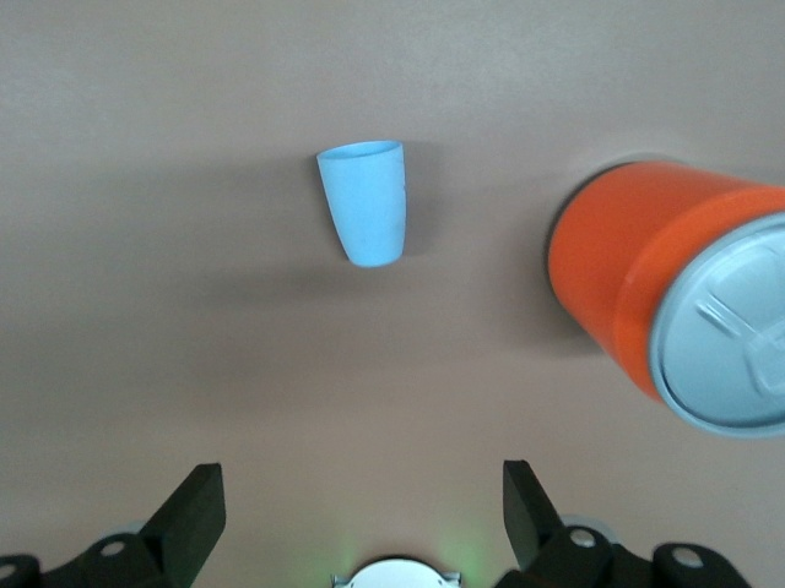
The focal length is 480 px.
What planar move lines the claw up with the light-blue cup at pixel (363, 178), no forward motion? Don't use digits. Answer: left: fourteen millimetres, then up: one hundred thirty-one millimetres
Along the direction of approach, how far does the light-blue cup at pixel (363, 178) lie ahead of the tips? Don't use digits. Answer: two hundred fifty-nine millimetres
